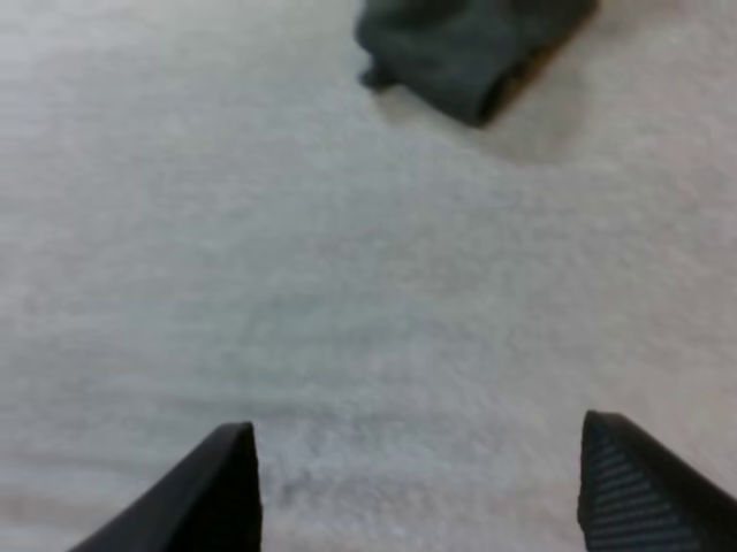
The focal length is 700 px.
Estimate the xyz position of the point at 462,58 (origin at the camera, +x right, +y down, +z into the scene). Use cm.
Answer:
(5.6, -15.0, 46.2)

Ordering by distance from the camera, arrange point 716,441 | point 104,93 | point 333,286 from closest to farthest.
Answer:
point 716,441 < point 333,286 < point 104,93

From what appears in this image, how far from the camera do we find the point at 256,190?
0.496m

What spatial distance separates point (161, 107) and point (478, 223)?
11.71 inches

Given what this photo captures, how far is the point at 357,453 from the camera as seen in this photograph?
0.378m

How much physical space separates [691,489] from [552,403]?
0.281 meters

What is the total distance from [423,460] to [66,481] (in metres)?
0.222

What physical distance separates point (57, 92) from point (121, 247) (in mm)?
208

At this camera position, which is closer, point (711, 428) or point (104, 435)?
point (711, 428)

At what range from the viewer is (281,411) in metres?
0.405

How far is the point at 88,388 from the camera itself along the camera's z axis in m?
0.457

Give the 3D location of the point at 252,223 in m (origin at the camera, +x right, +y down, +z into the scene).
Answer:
(-0.085, -0.044, 0.482)

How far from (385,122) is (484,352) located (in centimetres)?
19.2

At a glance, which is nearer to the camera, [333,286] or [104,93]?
[333,286]

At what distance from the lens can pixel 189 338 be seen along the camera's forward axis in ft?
1.481

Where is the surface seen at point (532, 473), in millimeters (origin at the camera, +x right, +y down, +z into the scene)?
(76, 92, 346)

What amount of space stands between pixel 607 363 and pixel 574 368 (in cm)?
1.7

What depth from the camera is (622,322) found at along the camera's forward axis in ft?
1.209

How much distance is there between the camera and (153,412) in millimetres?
432

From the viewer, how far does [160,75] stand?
592mm

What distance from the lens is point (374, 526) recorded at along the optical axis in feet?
1.173

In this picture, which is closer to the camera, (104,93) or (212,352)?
(212,352)

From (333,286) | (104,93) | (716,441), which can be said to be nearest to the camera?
(716,441)
